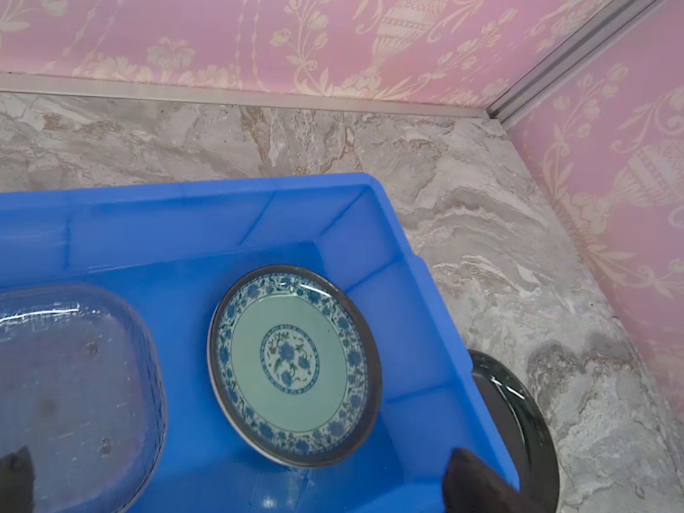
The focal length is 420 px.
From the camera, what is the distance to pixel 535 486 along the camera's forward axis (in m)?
0.456

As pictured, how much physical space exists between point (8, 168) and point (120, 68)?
0.164 meters

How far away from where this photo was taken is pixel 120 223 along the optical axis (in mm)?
258

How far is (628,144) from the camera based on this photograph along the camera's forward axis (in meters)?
0.713

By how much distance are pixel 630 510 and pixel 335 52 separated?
557 millimetres

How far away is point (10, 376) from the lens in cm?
23.4

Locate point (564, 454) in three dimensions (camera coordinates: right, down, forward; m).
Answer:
(0.217, 0.188, 0.516)

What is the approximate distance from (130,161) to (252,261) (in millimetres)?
146

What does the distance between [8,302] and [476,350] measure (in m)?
0.450

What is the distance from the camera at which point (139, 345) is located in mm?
281

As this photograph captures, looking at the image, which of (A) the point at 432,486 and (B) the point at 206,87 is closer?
(A) the point at 432,486

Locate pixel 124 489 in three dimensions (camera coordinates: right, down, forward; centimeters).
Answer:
(-13.2, 13.3, 24.1)

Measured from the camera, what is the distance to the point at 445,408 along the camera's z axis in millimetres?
349

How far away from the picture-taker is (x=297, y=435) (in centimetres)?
32.9

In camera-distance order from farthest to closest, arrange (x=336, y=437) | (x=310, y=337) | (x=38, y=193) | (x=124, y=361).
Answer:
(x=310, y=337)
(x=336, y=437)
(x=124, y=361)
(x=38, y=193)

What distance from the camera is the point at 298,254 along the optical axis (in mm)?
420

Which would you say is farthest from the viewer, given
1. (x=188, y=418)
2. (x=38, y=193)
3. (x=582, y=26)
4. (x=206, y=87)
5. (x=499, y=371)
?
(x=582, y=26)

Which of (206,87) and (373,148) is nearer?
(206,87)

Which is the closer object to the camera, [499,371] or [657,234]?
[499,371]

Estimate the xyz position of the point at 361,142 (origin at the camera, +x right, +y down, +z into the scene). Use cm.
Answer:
(2.0, -13.9, 56.1)

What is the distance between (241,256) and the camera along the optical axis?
381 millimetres

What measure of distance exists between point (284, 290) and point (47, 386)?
0.199m

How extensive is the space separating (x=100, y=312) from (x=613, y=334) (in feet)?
2.117
